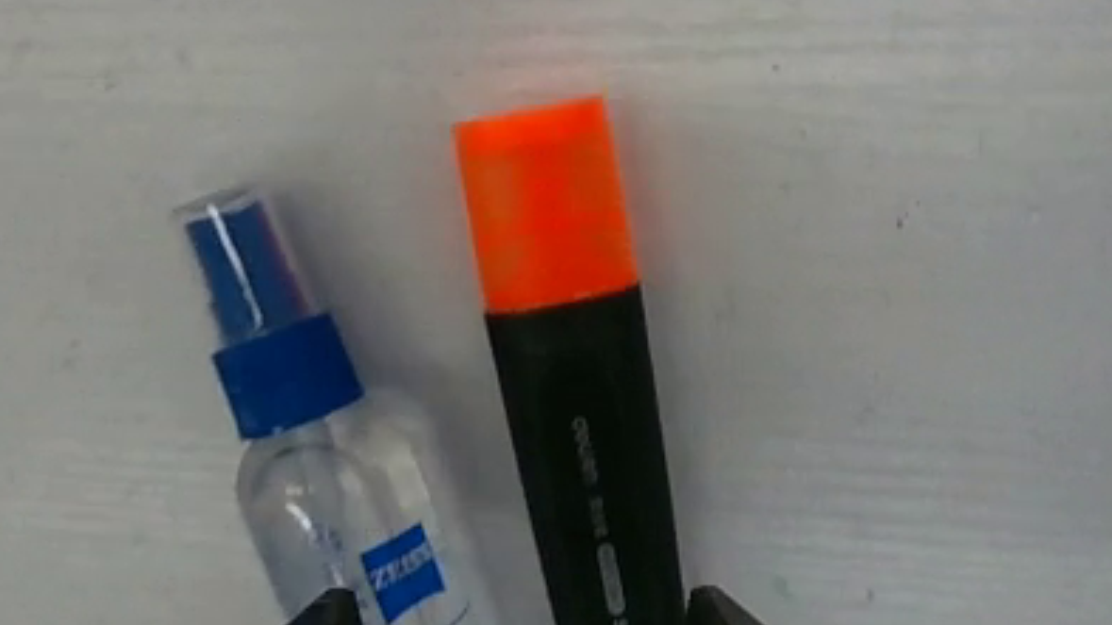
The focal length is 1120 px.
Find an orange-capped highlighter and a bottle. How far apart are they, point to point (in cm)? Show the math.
Orange-capped highlighter: at (541, 171), depth ≈ 18.3 cm
Bottle: at (338, 482), depth ≈ 19.1 cm
Gap across the image ≈ 6.2 cm
Depth gap = 19.1 - 18.3 = 0.8 cm
Straight-line distance = √(gap across the image² + depth gap²) = √(6.2² + 0.8²) = 6.3 cm
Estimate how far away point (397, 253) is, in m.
0.203
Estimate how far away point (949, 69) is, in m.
0.188
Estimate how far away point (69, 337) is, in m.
0.212
